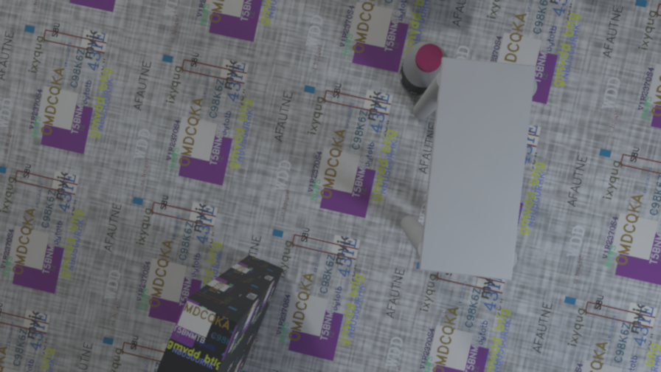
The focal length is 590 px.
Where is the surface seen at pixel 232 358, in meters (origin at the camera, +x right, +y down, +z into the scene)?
(-0.101, 0.177, 0.604)

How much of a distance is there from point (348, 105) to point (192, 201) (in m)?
0.251

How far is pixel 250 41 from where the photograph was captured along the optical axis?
31.42 inches

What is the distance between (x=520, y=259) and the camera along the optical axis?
78.2 centimetres

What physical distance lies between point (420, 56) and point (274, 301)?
1.252 feet

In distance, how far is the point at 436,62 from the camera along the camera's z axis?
65.3 centimetres

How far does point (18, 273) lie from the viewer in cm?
82.5

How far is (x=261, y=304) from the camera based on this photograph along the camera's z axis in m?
0.679

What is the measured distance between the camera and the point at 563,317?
78.0 centimetres

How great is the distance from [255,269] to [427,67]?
0.321m

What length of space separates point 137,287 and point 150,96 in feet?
0.871

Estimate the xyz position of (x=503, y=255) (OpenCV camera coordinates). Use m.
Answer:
(0.153, 0.061, 0.519)

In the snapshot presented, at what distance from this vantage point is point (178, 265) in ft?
2.660

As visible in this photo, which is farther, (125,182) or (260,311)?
(125,182)

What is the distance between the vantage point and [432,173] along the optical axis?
0.522m

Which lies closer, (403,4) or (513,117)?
(513,117)

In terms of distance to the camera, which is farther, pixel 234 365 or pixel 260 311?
pixel 260 311

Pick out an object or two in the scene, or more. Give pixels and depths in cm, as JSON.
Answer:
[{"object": "bottle", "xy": [420, 67], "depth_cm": 65.5}]
